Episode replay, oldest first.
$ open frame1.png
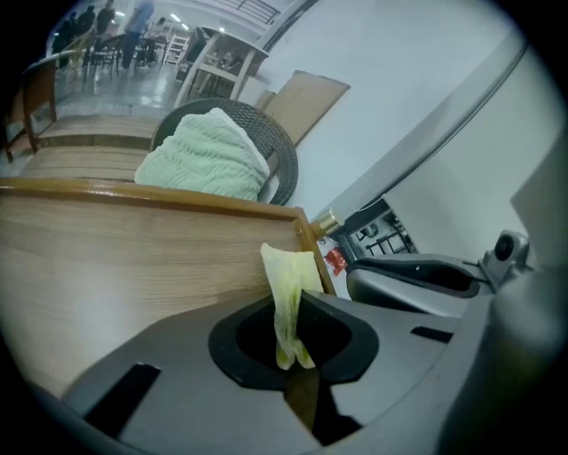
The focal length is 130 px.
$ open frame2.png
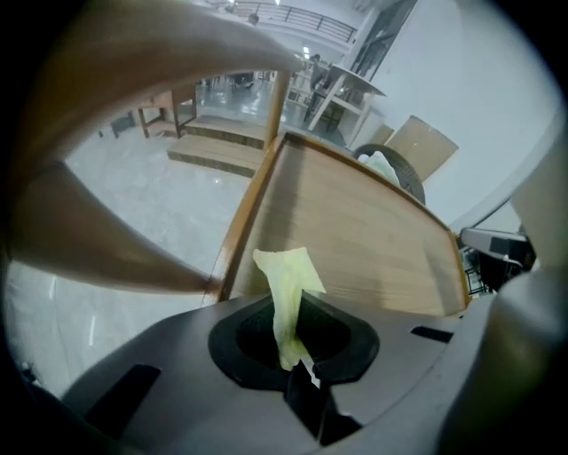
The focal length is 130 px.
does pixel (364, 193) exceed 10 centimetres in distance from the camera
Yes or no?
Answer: Yes.
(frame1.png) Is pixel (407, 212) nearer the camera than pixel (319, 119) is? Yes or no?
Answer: Yes.
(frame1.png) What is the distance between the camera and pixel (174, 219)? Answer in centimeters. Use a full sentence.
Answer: Along the camera's viewing axis, pixel (174, 219) is 8.5 centimetres out.
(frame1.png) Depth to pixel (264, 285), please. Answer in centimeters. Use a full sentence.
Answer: Looking through the camera, pixel (264, 285) is about 10.5 centimetres away.
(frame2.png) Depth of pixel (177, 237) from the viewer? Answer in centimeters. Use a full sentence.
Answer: The z-distance from the camera to pixel (177, 237) is 66.9 centimetres.
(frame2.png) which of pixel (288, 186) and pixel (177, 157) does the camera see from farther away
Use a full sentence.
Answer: Between pixel (288, 186) and pixel (177, 157), the greater distance from the camera belongs to pixel (177, 157).
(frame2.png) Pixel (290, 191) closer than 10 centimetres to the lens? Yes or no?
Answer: No.
